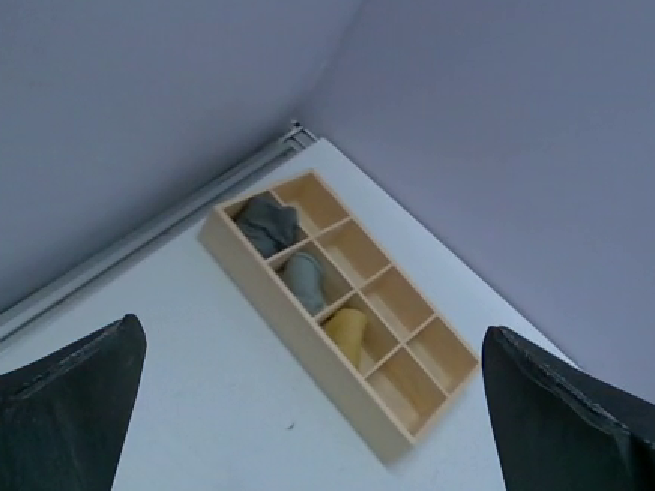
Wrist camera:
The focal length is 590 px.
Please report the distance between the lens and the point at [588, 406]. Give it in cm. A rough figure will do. 9 centimeters
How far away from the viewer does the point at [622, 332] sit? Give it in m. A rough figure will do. 0.76 meters
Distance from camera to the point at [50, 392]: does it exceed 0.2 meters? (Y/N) N
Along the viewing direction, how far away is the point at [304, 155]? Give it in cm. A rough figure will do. 81 centimeters
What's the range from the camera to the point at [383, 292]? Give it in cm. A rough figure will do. 69 centimeters
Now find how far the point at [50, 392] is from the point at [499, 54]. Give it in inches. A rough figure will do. 27 inches
